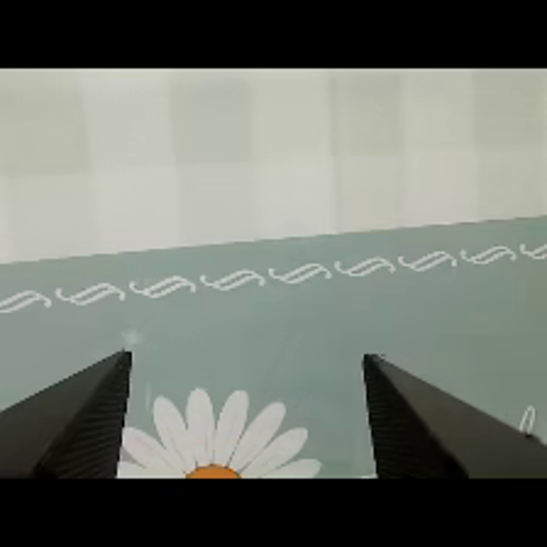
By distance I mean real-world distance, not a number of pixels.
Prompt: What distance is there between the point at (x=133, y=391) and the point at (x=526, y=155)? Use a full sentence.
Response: The Euclidean distance from the point at (x=133, y=391) to the point at (x=526, y=155) measures 23.9 cm.

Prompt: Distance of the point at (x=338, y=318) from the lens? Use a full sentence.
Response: The range from the camera to the point at (x=338, y=318) is 30.5 cm.

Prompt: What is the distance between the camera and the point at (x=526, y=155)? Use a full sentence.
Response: The distance from the camera to the point at (x=526, y=155) is 31.2 cm.

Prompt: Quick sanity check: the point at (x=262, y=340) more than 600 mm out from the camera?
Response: nope

